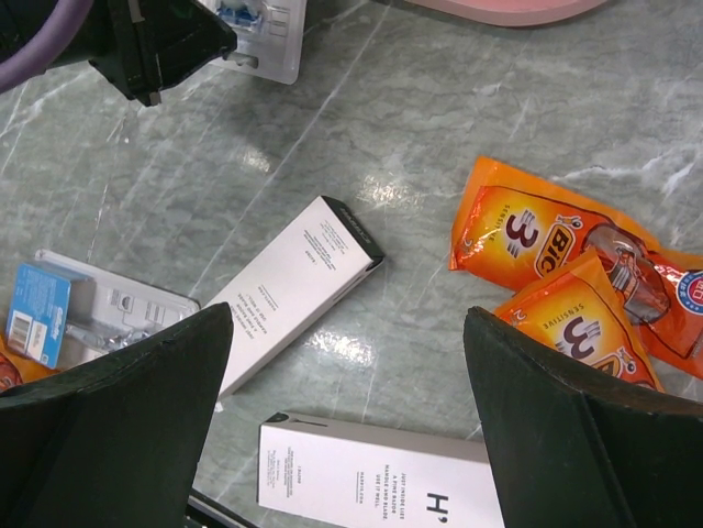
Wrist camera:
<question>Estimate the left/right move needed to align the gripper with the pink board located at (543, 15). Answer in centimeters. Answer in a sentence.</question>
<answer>The side offset from the fingertips to the pink board located at (543, 15) works out to 11.2 cm to the right.</answer>
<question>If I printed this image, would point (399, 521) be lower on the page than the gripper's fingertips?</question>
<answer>Yes.</answer>
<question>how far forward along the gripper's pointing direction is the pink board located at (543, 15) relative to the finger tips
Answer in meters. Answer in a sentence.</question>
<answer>Looking down the gripper's axis, the fingertips are behind the pink board located at (543, 15) by 0.193 m.</answer>
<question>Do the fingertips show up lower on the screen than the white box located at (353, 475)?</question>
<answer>No.</answer>
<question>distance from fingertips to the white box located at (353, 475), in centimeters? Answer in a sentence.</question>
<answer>Measured from the fingertips, the white box located at (353, 475) is 16.7 cm away.</answer>
